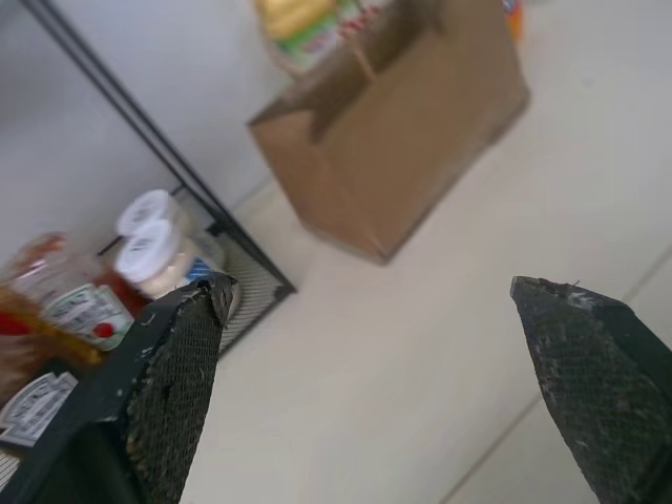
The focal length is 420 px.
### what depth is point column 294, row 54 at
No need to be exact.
365 mm.

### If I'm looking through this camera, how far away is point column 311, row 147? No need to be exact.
272 mm.

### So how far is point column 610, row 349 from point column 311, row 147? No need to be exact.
231 mm.

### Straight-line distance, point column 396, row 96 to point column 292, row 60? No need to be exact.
136 mm.

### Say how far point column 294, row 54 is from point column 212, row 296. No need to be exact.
332 mm.

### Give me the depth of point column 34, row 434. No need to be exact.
289 mm.

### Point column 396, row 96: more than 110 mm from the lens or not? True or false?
True.

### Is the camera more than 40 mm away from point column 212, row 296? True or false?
True.

